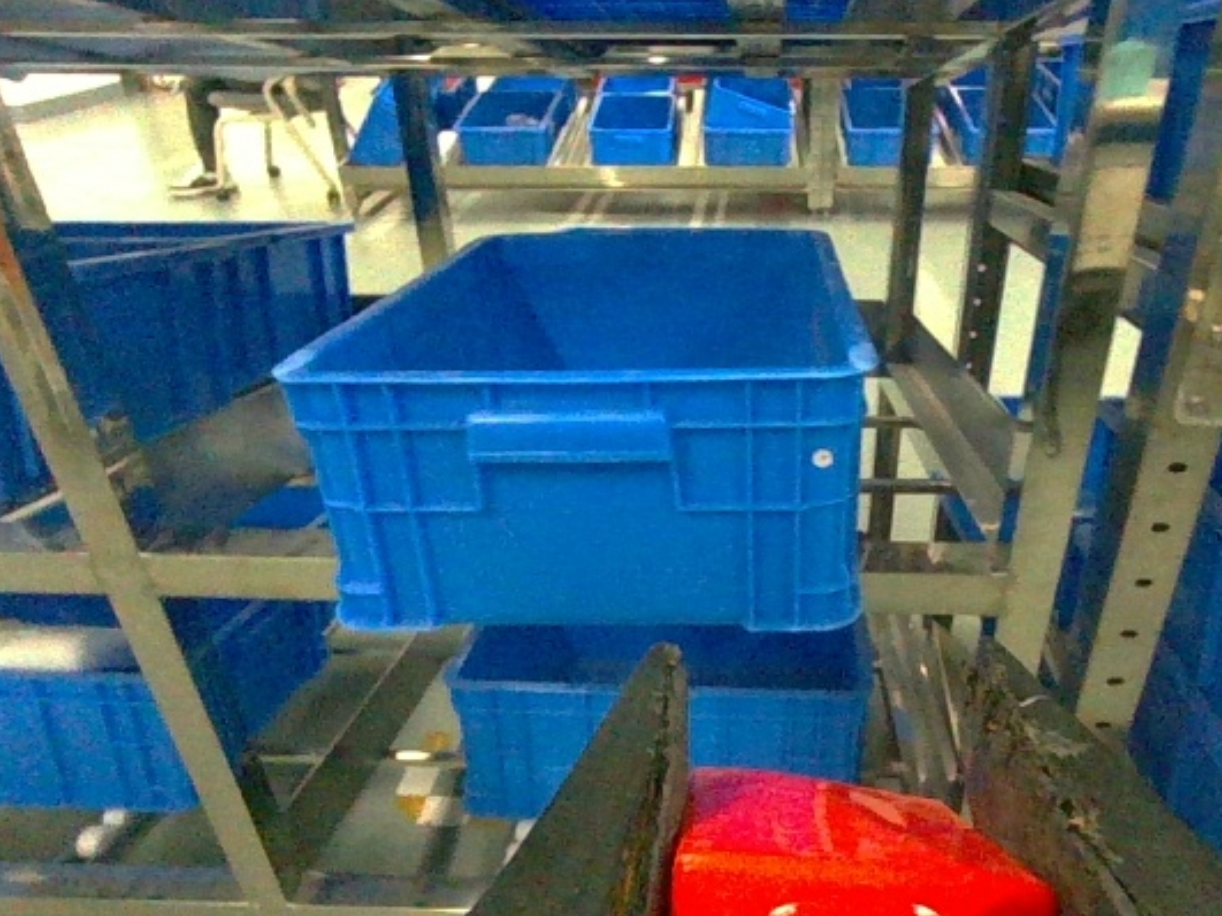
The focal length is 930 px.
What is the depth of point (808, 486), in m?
0.511
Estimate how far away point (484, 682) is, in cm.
90.8
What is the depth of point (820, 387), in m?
0.483
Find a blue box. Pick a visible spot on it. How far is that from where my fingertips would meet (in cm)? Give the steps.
Where the fingertips would meet: pixel (825, 687), depth ~ 10.1 cm
Blue box: pixel (587, 426), depth ~ 48.0 cm
Forward = object depth - fingertip depth = 48.0 - 10.1 = 37.9 cm
Right of the fingertips ~ -8.9 cm
Down from the fingertips ~ -4.9 cm
Total distance = sqrt(forward**2 + right**2 + down**2) = sqrt(37.9**2 + (-8.9)**2 + (-4.9)**2) = 39.2 cm
